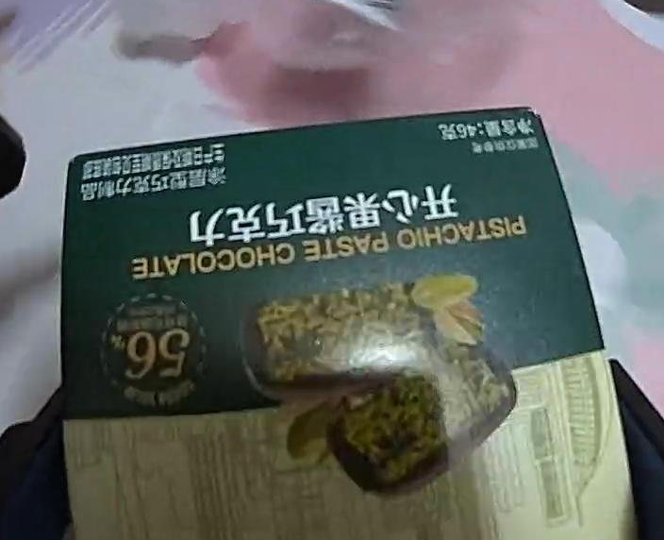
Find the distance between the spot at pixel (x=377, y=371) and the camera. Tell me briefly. I'd estimate 80 mm.
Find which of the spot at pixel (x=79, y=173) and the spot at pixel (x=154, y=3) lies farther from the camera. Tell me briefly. I think the spot at pixel (x=154, y=3).
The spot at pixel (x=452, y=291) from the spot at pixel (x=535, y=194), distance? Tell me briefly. Around 22 mm.
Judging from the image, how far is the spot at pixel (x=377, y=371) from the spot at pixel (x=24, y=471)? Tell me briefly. Straight line: 56 mm.
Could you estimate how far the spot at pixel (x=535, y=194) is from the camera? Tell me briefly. Looks like 89 mm.
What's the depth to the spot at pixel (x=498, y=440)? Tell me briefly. 77 mm from the camera.
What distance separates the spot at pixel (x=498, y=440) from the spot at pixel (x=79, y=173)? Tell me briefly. approx 78 mm
